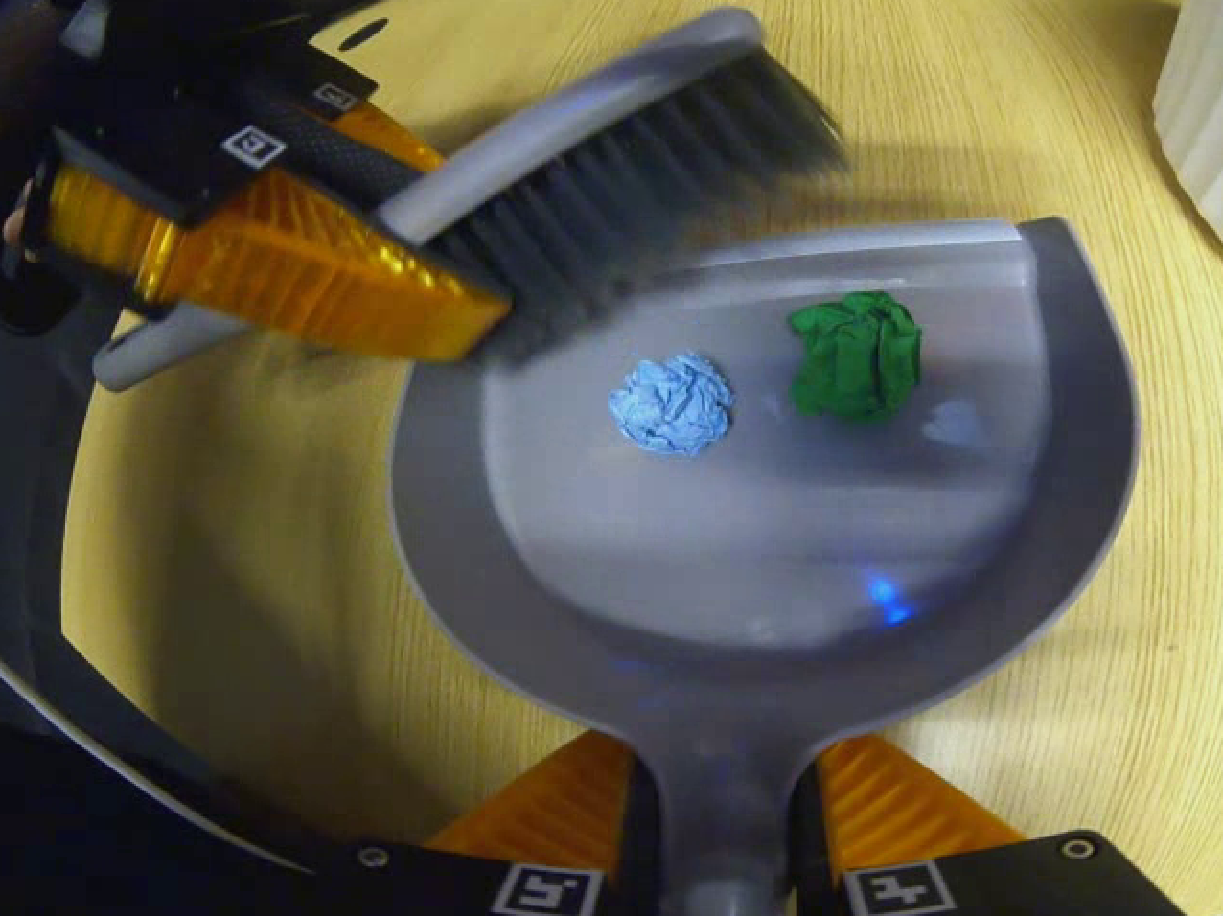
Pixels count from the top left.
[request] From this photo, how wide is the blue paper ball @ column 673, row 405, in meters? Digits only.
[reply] 0.037
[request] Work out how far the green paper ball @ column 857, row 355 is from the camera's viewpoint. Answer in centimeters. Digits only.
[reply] 16.2
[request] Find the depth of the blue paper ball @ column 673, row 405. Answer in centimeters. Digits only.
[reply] 17.7
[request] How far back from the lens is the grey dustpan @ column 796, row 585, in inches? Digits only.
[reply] 6.2
